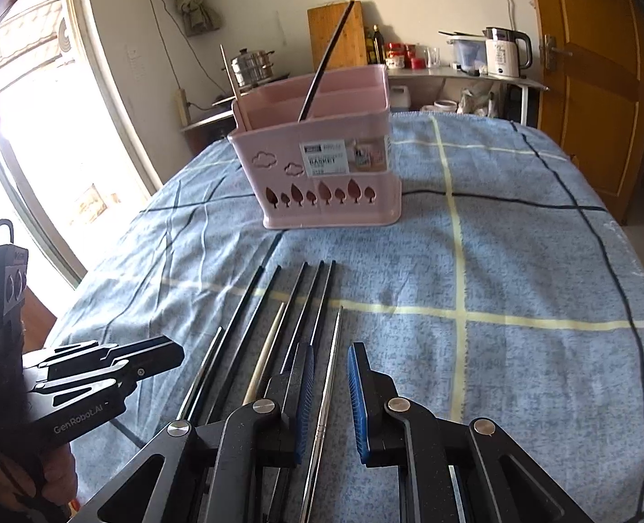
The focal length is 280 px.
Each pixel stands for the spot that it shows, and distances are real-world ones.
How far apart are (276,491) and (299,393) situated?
0.313 ft

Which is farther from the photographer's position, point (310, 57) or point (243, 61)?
point (310, 57)

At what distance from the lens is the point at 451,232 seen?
22.6 cm

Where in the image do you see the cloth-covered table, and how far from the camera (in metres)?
[533,272], 0.173 metres

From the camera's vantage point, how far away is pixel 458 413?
4.94 inches

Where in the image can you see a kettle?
[506,52]

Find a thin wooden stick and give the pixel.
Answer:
(230,75)

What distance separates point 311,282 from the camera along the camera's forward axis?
22.4cm

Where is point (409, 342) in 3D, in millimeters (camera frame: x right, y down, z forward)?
(55, 51, 166)

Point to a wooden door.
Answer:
(602, 90)

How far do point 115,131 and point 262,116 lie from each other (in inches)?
54.85

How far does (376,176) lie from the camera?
230 mm

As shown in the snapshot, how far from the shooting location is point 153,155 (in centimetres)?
122.1

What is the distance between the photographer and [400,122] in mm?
454

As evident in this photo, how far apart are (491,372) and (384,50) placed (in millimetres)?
1587

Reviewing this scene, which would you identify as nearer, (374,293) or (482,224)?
(374,293)

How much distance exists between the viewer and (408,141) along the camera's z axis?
1.287 feet

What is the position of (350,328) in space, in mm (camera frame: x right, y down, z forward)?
(19, 45, 185)

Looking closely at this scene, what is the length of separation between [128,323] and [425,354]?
0.28 m

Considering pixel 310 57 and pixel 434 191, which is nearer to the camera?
pixel 434 191

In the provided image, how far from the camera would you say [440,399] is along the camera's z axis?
134 millimetres
